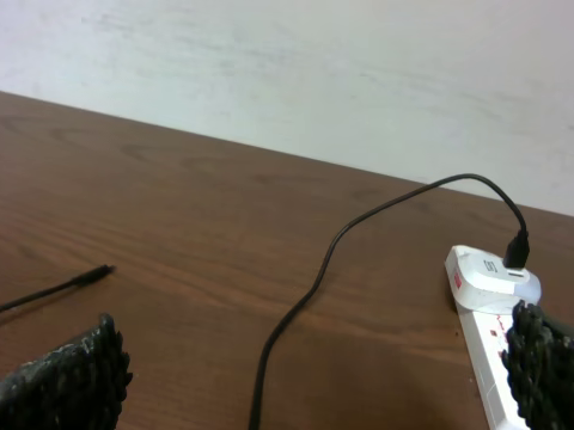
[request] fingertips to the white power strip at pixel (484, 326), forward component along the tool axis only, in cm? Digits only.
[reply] 18
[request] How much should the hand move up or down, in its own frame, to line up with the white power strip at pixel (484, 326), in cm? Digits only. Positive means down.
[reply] 15
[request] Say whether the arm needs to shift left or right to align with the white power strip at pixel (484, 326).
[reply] right
